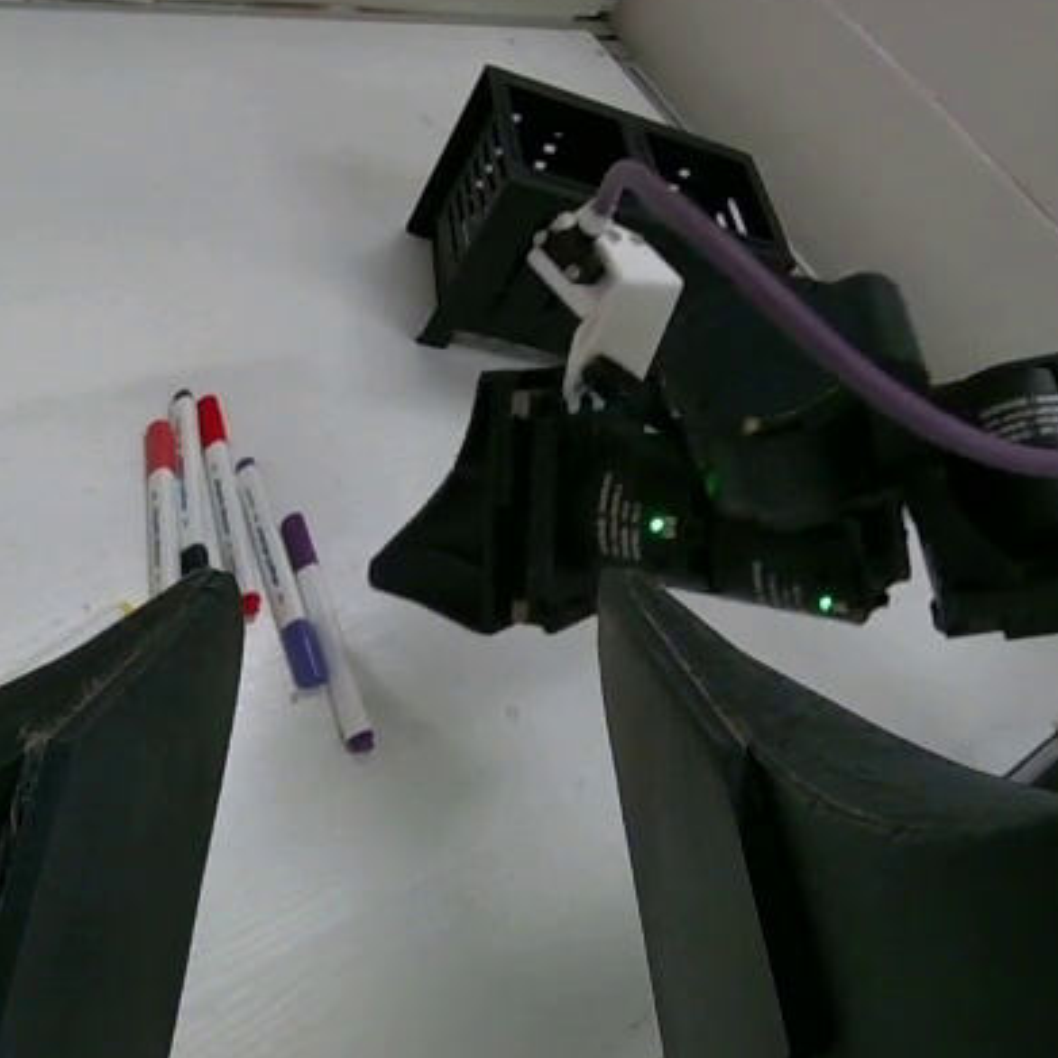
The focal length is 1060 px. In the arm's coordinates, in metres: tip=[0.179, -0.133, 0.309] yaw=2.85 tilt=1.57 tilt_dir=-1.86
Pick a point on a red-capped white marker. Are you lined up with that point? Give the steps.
Red-capped white marker: pixel (223, 485)
Where the gripper would land if it went straight down: (105, 1023)
Error right in the picture ~ 0.008 m
Error up in the picture ~ 0.234 m
Picture right, in the arm's axes = (cos(yaw), sin(yaw)) = (cos(2.85), sin(2.85)) = (-0.958, 0.287)
Picture up, in the arm's axes = (-sin(yaw), cos(yaw)) = (-0.287, -0.958)
Move = error right * picture right + error up * picture up = 0.008 * (-0.958, 0.287) + 0.234 * (-0.287, -0.958) = (-0.075, -0.222) m
Goal = tip + move = (0.179, -0.133) + (-0.075, -0.222) = (0.104, -0.355) m
Distance to move = sqrt((-0.075)**2 + (-0.222)**2) = 0.234 m
Lined up (within 0.02 m)? 0.234 >= 0.02, so no
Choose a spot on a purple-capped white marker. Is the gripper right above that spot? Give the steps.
Purple-capped white marker: pixel (301, 648)
Where the gripper would land if it went straight down: (105, 1023)
Error right in the picture ~ 0.055 m
Error up in the picture ~ 0.157 m
Picture right, in the arm's axes = (cos(yaw), sin(yaw)) = (cos(2.85), sin(2.85)) = (-0.958, 0.287)
Picture up, in the arm's axes = (-sin(yaw), cos(yaw)) = (-0.287, -0.958)
Move = error right * picture right + error up * picture up = 0.055 * (-0.958, 0.287) + 0.157 * (-0.287, -0.958) = (-0.098, -0.135) m
Goal = tip + move = (0.179, -0.133) + (-0.098, -0.135) = (0.081, -0.268) m
Distance to move = sqrt((-0.098)**2 + (-0.135)**2) = 0.167 m
Lined up (within 0.02 m)? 0.167 >= 0.02, so no
